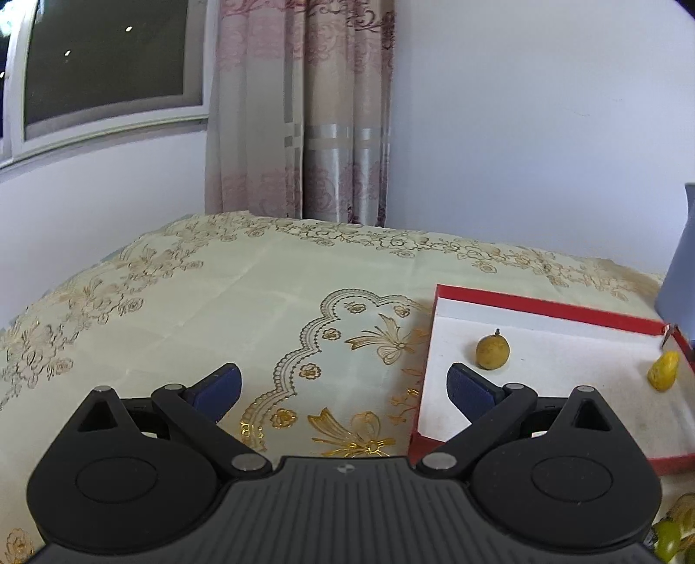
Question: Pick the nearer of the spot at 492,411 and the spot at 356,106.
Answer: the spot at 492,411

Question: Which of these two is further from the camera: the spot at 471,183, the spot at 343,556?
Answer: the spot at 471,183

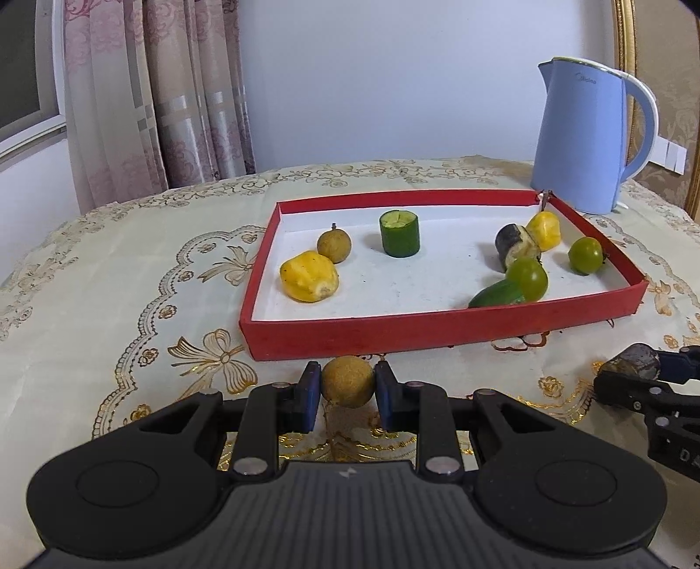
Question: Pick the nearer of the spot at 341,271 and the spot at 433,420.
Answer: the spot at 433,420

Question: Which of these two is further from the camera: the spot at 218,110, the spot at 246,433?
Answer: the spot at 218,110

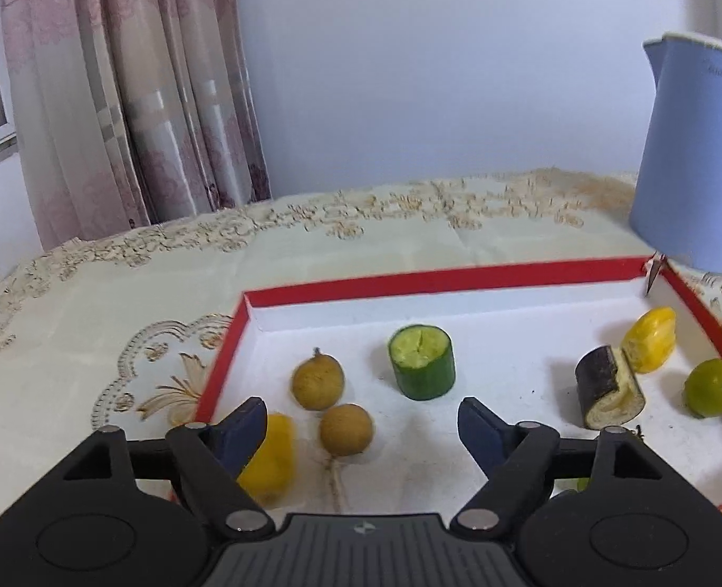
Question: Pick the nearer of the spot at 644,334 and the spot at 652,226.
Answer: the spot at 644,334

Question: Which of these two is further from the camera: the spot at 289,281, the spot at 159,144?
Answer: the spot at 159,144

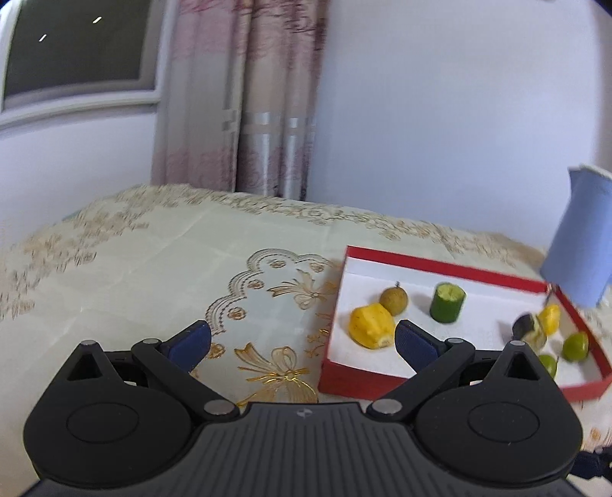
Question: Pick the nearer of the spot at 97,309 and the spot at 404,86.
Answer: the spot at 97,309

Question: Which of these two is further from the camera: the spot at 253,214, the spot at 312,88?
Answer: the spot at 312,88

